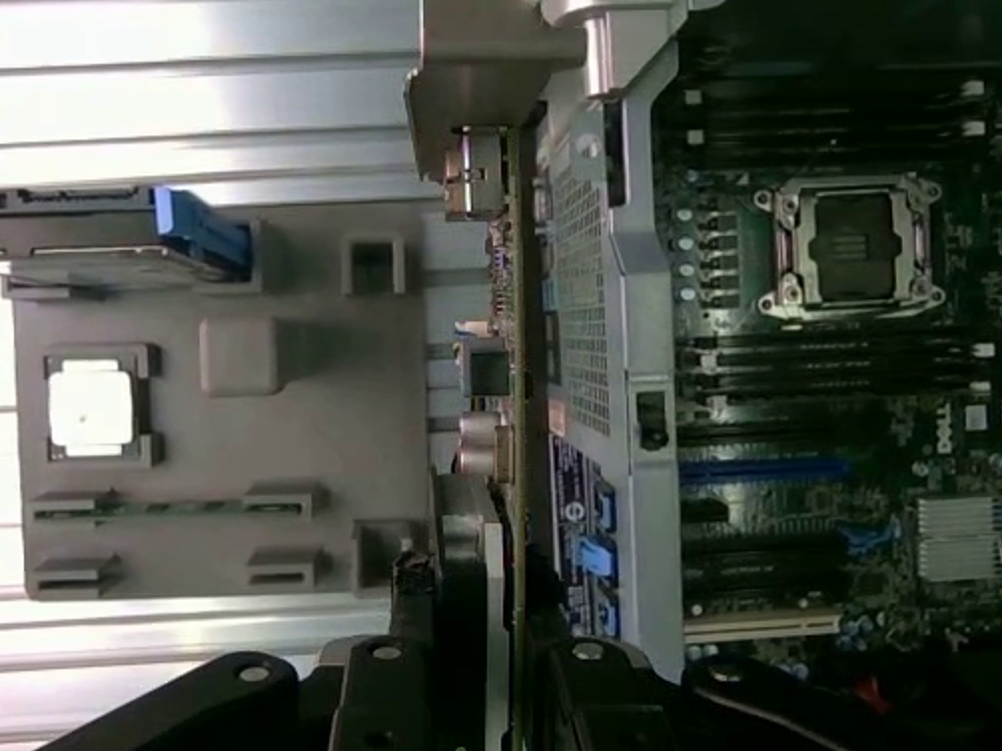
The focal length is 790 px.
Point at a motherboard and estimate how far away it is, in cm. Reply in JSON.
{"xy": [867, 232], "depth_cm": 41.4}
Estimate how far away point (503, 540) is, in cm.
14.1
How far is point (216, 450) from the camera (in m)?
0.42
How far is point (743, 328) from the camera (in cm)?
41.5
